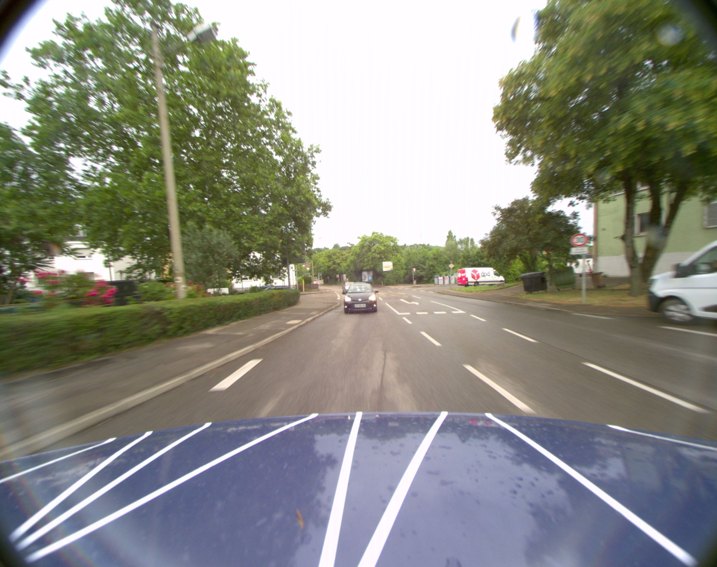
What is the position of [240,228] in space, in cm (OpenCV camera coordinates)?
(-647, -312, 1365)

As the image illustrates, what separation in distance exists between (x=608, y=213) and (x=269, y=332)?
23281mm

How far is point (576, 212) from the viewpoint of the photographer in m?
15.2

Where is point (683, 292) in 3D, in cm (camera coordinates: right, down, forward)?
(848, 16, 660)

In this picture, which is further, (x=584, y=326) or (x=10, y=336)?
(x=584, y=326)

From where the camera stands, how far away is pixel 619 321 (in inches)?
326

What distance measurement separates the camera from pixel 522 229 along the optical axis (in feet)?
56.4

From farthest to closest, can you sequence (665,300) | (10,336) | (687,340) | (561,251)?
1. (561,251)
2. (665,300)
3. (687,340)
4. (10,336)

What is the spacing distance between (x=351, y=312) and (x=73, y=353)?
893 centimetres

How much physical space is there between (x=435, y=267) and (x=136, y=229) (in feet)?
157

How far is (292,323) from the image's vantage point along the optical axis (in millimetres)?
10438

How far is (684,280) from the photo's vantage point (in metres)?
6.60

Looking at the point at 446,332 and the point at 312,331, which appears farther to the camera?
the point at 312,331

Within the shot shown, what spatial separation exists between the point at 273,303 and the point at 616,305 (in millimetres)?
15097

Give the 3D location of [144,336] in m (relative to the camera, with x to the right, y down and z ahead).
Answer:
(-5.58, 1.30, 6.53)

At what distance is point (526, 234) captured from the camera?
689 inches

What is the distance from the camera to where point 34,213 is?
11501 mm

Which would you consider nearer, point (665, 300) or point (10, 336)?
point (10, 336)

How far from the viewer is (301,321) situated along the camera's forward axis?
10.6m

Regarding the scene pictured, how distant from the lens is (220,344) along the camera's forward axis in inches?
274

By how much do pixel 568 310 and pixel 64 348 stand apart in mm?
15781

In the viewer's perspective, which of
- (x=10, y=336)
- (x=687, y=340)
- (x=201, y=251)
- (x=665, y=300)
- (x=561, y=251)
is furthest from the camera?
(x=561, y=251)

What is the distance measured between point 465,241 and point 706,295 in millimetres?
50413
